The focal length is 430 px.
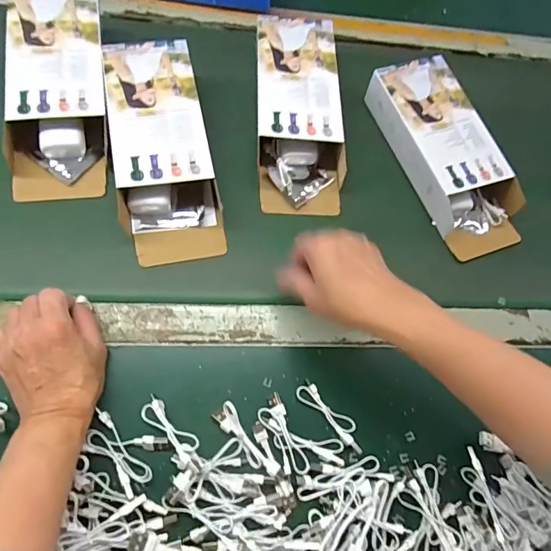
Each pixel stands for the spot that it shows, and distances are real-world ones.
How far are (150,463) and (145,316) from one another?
135 mm

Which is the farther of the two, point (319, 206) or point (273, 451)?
point (319, 206)

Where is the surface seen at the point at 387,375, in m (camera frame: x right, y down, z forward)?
(0.111, 0.099, 0.425)

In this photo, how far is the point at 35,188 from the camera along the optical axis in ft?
1.521

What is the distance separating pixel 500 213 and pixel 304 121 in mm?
258

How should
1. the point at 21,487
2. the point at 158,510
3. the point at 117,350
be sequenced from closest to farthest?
1. the point at 21,487
2. the point at 158,510
3. the point at 117,350

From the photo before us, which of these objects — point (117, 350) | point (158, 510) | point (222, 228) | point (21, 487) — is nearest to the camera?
point (21, 487)

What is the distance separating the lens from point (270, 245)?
0.468 meters

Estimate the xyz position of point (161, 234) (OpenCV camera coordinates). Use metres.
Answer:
(-0.124, -0.044, 0.463)

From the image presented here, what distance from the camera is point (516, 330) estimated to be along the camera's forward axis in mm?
471

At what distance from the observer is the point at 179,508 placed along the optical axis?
35.2 centimetres

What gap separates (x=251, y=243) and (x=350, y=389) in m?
0.185

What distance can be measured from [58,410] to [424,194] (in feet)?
1.454

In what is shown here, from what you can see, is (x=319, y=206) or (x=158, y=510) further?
(x=319, y=206)

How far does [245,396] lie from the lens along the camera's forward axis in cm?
40.3

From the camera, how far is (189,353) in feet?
1.345

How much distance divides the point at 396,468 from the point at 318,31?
20.03 inches

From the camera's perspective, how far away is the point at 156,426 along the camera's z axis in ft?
1.232

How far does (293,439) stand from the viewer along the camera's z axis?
38.7 centimetres

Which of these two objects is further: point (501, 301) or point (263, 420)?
point (501, 301)

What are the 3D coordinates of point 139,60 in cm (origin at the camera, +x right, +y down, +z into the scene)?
(-15.3, -24.2, 48.1)

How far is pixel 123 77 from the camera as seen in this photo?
470 mm

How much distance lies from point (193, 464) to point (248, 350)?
0.113 meters
